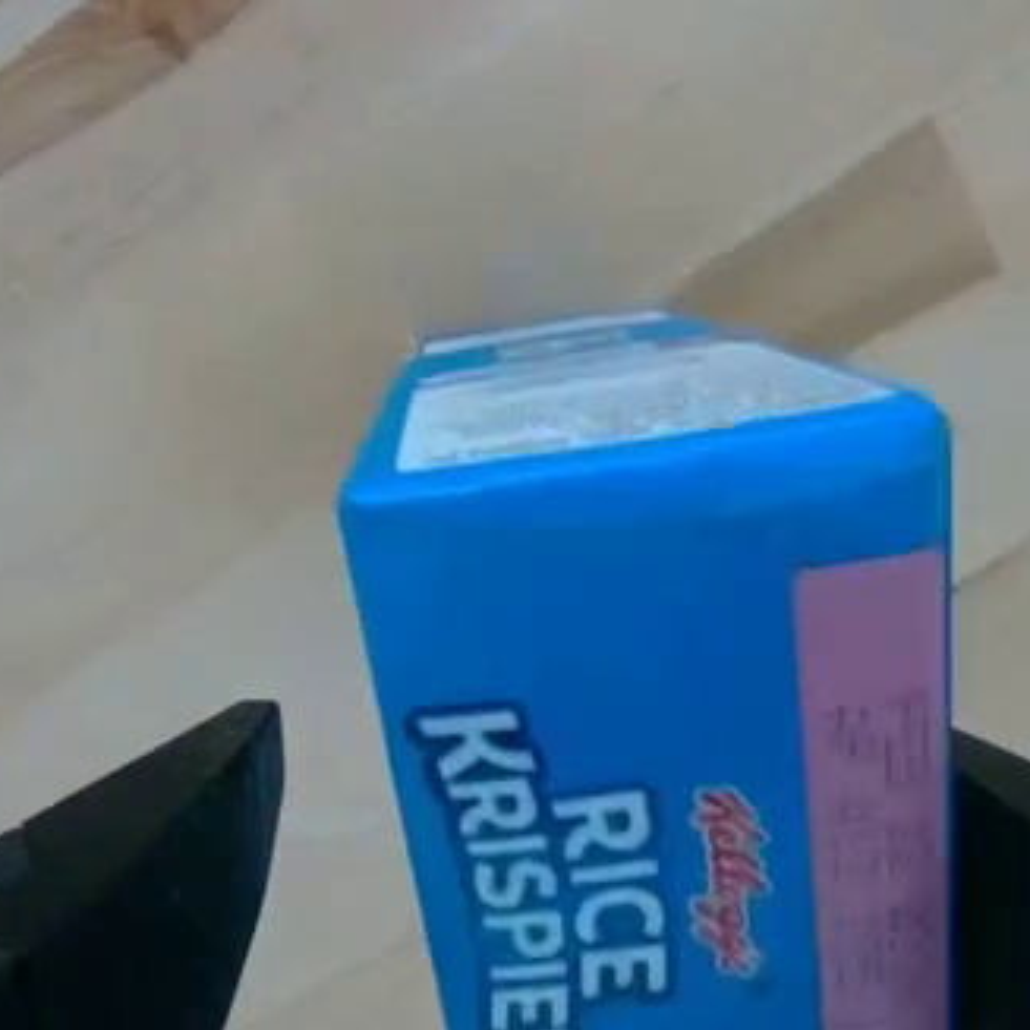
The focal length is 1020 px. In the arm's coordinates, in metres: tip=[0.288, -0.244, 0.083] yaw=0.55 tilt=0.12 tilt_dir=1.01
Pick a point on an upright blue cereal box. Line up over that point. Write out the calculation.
Upright blue cereal box: pixel (656, 681)
Spot straight below the gripper: (583, 753)
Error right in the image ≈ 0.000 m
Error up in the image ≈ 0.020 m
Image right, in the arm's axes = (cos(yaw), sin(yaw)) = (cos(0.55), sin(0.55)) = (0.853, 0.523)
Image up, in the arm's axes = (-sin(yaw), cos(yaw)) = (-0.523, 0.853)
Move = error right × image right + error up × image up = 0.000 × (0.853, 0.523) + 0.020 × (-0.523, 0.853) = (-0.010, 0.017) m
Target = tip + move = (0.288, -0.244) + (-0.010, 0.017) = (0.278, -0.227) m
Distance to move = √((-0.010)² + 0.017²) = 0.01972 m
Lined up already (within 0.02 m)? 0.01972 < 0.02, so yes
